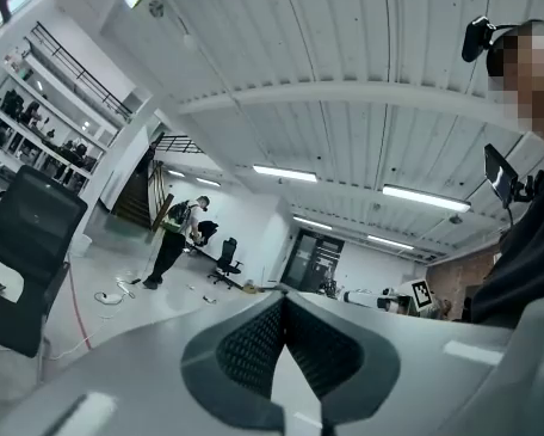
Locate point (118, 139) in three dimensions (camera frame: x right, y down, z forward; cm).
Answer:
(-234.9, -114.3, 211.7)

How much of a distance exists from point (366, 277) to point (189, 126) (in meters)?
6.02

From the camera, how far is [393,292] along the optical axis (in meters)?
0.33

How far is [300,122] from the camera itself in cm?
220.7

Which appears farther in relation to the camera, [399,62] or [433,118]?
[433,118]

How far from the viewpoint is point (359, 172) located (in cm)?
267.8

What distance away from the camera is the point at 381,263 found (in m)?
4.83

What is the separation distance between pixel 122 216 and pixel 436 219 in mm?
7507

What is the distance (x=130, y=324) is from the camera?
1356 millimetres

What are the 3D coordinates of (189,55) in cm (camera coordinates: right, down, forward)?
(-109.2, -203.5, 166.1)

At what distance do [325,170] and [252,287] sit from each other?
11.805 feet

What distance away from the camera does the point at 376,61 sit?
3.456 feet

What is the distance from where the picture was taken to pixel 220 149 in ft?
13.19

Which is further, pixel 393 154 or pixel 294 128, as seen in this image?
pixel 294 128

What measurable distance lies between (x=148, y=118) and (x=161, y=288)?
9.050ft

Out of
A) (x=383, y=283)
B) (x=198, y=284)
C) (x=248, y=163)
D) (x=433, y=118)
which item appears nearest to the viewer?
(x=433, y=118)

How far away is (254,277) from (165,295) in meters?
2.83

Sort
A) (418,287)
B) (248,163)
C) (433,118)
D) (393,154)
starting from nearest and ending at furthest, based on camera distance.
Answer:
(418,287), (433,118), (393,154), (248,163)

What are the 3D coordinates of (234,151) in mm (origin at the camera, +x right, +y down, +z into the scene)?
(-850, -1483, 3802)

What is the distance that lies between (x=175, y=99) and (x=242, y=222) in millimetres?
3493

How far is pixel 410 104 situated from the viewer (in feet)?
3.63

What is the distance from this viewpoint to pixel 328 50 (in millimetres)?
1152
